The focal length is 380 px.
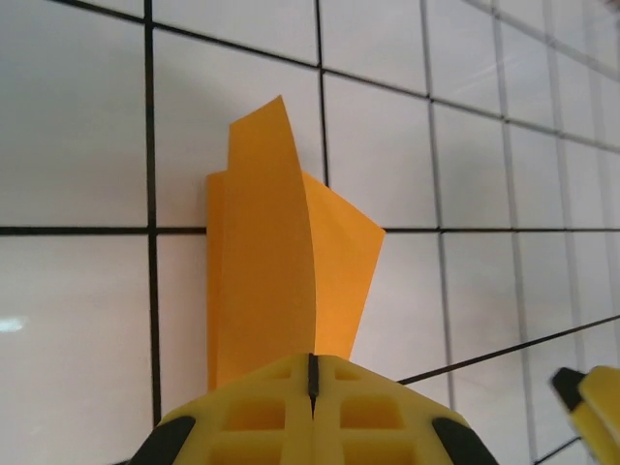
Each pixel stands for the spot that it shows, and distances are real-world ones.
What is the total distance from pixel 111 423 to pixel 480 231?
0.280m

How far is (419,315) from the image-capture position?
26.4 cm

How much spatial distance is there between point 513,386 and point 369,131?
0.798ft

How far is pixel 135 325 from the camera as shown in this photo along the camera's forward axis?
0.168 metres

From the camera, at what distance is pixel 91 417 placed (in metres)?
0.156

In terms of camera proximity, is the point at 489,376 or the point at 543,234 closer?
the point at 489,376

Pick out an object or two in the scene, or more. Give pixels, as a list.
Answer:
- paper [281, 281]

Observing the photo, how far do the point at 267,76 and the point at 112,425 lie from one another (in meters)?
0.188

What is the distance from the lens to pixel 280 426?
73 millimetres

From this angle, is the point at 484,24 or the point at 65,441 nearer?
the point at 65,441

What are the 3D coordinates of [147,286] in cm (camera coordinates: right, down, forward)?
(-7.2, 2.3, 17.2)

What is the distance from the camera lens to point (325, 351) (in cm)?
21.6

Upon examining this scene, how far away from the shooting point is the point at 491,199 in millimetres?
322

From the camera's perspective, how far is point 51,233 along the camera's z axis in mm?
154

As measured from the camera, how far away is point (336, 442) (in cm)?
5.8

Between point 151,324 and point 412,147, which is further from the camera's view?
point 412,147

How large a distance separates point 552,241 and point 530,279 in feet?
0.190

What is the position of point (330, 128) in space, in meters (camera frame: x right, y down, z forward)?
(0.014, -0.066, 0.236)
